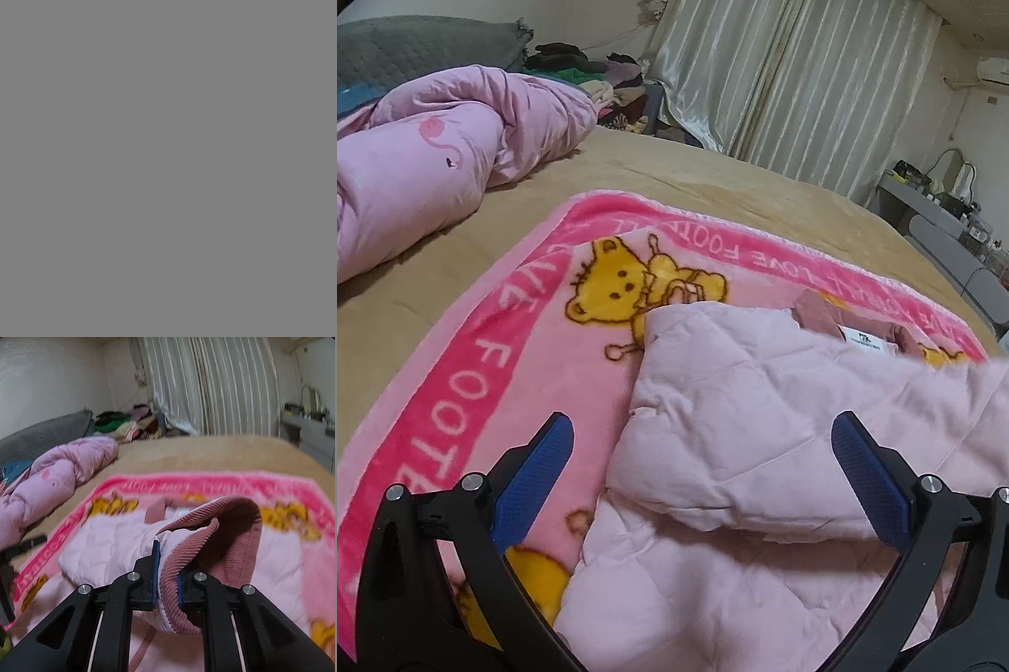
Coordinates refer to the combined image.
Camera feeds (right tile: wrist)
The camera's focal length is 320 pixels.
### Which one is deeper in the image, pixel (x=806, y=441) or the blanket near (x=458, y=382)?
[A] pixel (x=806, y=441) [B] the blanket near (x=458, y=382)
[B] the blanket near (x=458, y=382)

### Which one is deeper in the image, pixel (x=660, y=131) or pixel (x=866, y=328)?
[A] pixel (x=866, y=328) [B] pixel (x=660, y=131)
[B] pixel (x=660, y=131)

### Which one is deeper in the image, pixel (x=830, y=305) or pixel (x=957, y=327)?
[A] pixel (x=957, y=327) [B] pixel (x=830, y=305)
[A] pixel (x=957, y=327)

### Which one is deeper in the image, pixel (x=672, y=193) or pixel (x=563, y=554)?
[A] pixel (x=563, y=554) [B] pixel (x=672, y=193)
[B] pixel (x=672, y=193)

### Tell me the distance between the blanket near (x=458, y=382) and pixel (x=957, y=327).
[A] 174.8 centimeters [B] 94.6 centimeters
[B] 94.6 centimeters

